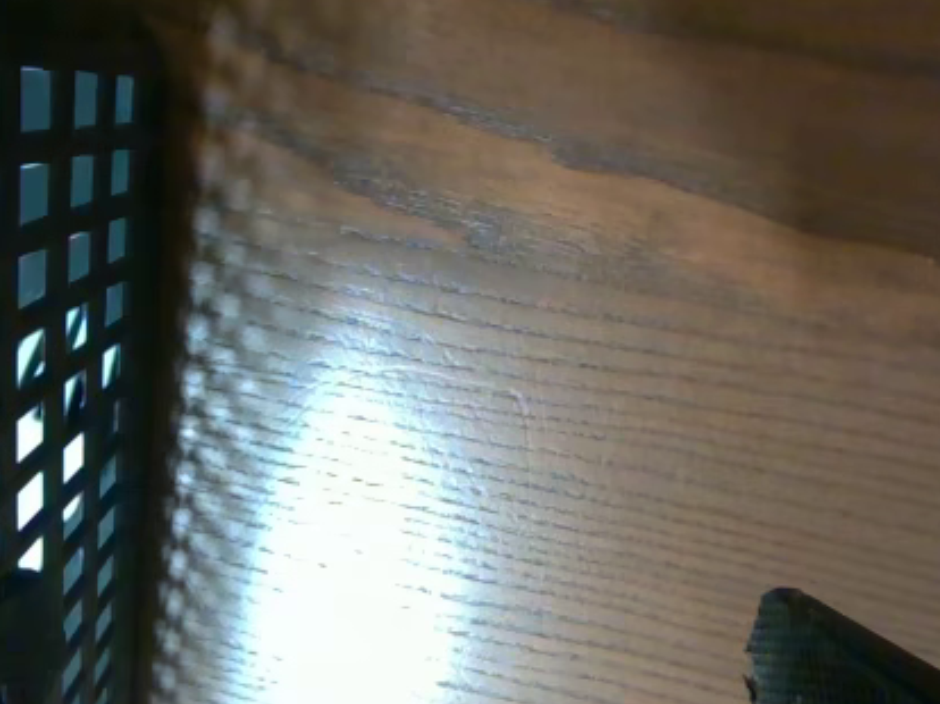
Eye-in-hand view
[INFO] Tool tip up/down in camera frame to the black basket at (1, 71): Up.
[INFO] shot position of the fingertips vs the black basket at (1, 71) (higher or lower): Lower.
